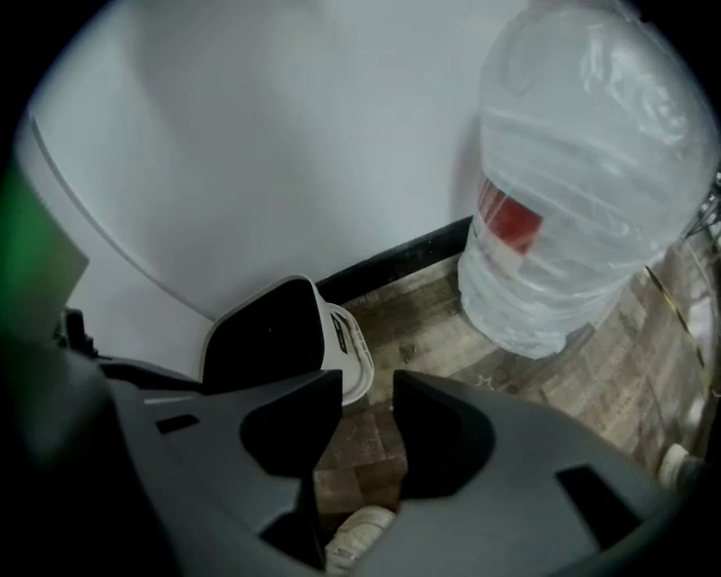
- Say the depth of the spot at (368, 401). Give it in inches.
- About 11.5 inches
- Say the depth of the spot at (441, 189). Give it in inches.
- About 10.4 inches
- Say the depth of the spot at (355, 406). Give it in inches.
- About 11.5 inches
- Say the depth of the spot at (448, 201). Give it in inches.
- About 11.2 inches
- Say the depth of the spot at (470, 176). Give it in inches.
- About 9.9 inches
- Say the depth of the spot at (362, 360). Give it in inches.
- About 10.4 inches
